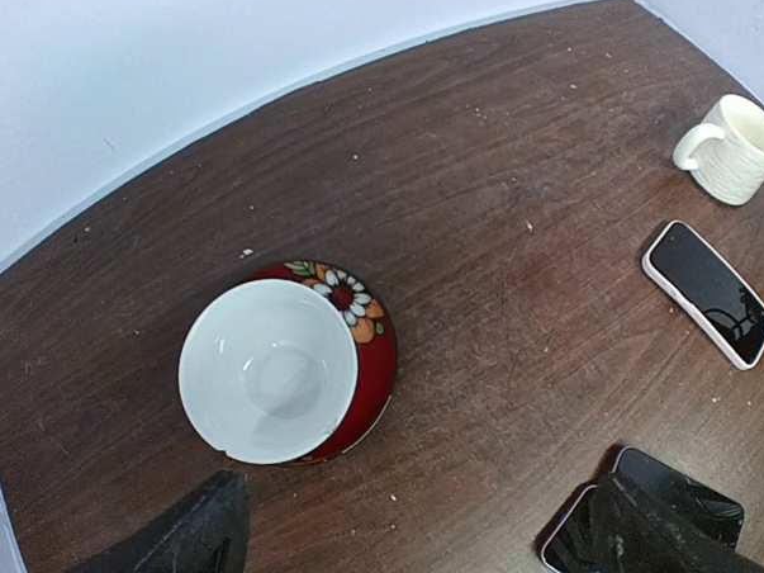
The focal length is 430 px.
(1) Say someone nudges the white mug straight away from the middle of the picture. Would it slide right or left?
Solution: right
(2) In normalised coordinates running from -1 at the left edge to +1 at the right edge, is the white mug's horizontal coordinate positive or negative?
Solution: positive
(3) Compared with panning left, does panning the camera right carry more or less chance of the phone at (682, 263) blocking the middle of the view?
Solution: more
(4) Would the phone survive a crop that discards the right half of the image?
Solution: no
